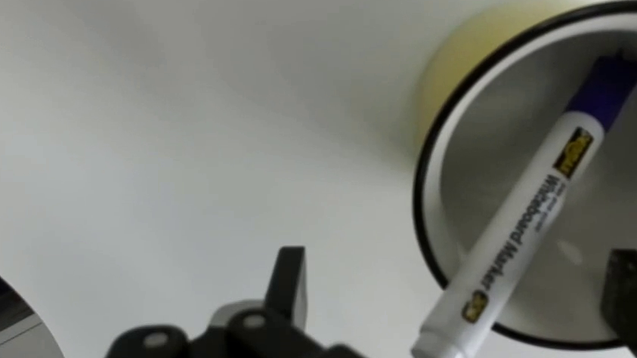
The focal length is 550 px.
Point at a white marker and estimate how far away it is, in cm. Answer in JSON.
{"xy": [457, 325], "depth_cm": 14.6}
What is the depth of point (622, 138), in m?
0.204
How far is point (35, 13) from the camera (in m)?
0.214
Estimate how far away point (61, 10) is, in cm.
21.3
